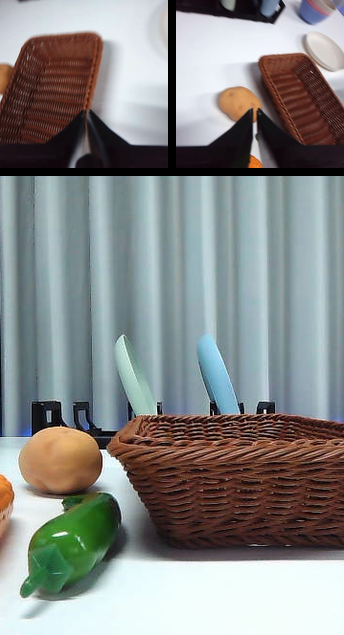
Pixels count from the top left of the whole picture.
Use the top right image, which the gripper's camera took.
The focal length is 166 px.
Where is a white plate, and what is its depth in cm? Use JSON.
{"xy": [325, 51], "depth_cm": 69.3}
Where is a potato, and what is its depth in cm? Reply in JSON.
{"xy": [239, 103], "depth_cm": 31.7}
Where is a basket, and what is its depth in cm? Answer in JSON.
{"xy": [307, 102], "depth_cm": 45.8}
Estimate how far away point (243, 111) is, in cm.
31.5
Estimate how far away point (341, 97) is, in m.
0.567
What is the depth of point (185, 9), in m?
0.459
